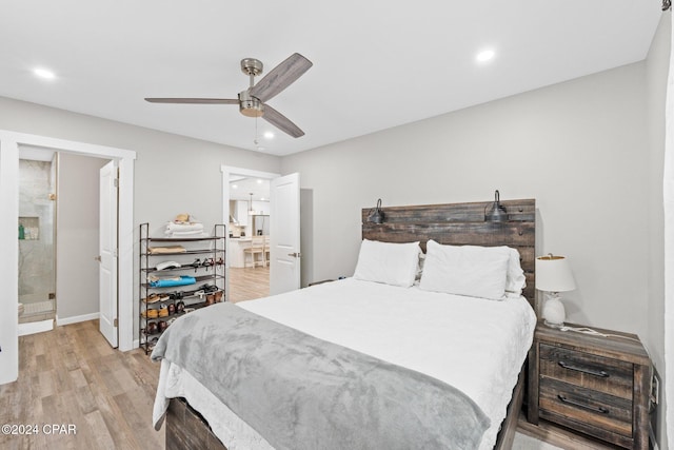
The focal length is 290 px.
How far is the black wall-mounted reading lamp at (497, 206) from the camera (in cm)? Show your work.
Opposite edges: (496, 189), (496, 223)
Real span: about 29.6 cm
Apparent span = 223 - 189 = 34 px
Depth = focal length * real span / apparent span = 290 * 29.6 / 34 = 252.5 cm
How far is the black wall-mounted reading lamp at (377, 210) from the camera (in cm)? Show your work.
Opposite edges: (380, 198), (373, 223)
Real span: about 31.6 cm
Apparent span = sqrt((380 - 373)^2 + (223 - 198)^2) = 26 px
Depth = focal length * real span / apparent span = 290 * 31.6 / 26 = 352.5 cm
